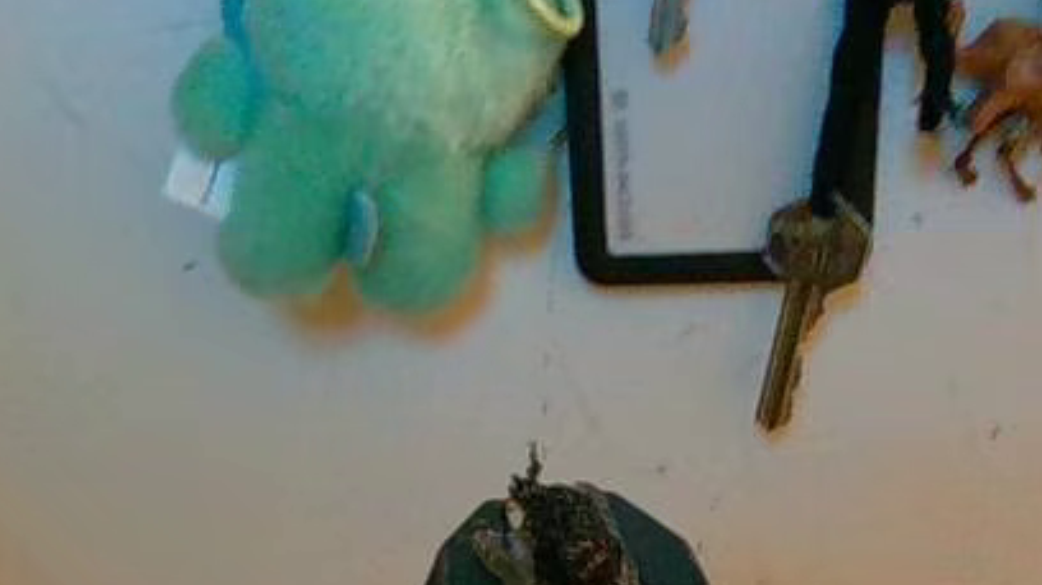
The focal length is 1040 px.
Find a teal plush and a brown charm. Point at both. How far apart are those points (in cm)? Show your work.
Teal plush: pixel (371, 83), depth ≈ 20.8 cm
Brown charm: pixel (1020, 83), depth ≈ 20.9 cm
Gap across the image ≈ 13.2 cm
Depth gap = 20.9 - 20.8 = 0.1 cm
Total distance = √(gap across the image² + depth gap²) = √(13.2² + 0.1²) = 13.2 cm
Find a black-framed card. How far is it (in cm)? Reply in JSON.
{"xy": [736, 72], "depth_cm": 22.6}
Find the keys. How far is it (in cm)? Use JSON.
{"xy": [795, 307], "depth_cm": 23.7}
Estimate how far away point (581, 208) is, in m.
0.24
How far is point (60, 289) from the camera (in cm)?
29.3
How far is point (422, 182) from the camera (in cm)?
22.1
